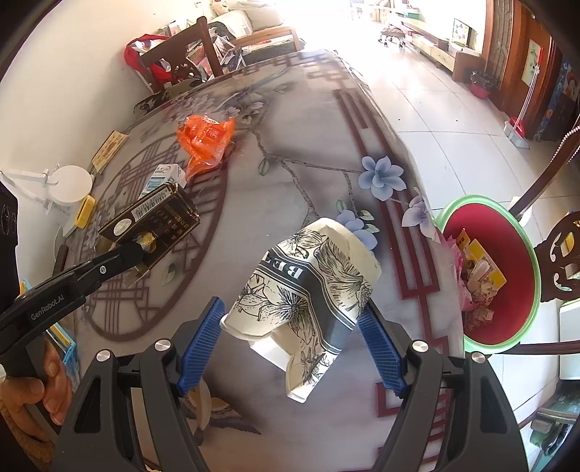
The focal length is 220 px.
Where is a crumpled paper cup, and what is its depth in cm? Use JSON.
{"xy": [309, 286], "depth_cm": 10.9}
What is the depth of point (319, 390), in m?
0.168
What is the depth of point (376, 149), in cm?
25.1
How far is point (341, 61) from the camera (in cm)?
37.0
